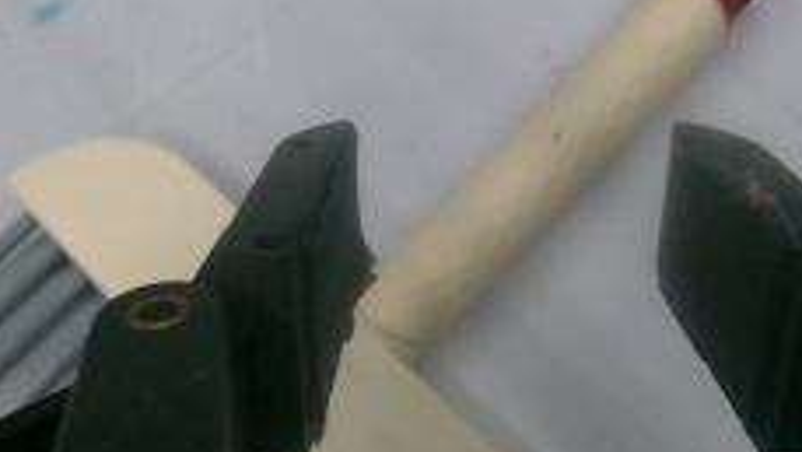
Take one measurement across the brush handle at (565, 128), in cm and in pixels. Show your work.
True span ≈ 2.1 cm
Opposite edges: (540, 103), (605, 167)
Span in pixels = √((605 − 540)² + (167 − 103)²) = 91 px
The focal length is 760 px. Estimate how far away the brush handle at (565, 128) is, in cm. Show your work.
Distance from the camera = focal length × true span / span in pixels = 760 × 2.1 / 91 = 17.5 cm
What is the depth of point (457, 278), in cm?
16.2
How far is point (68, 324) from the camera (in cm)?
15.7
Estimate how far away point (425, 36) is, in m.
0.21
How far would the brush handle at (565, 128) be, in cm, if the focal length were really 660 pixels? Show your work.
Distance from the camera = focal length × true span / span in pixels = 660 × 2.1 / 91 = 15.2 cm
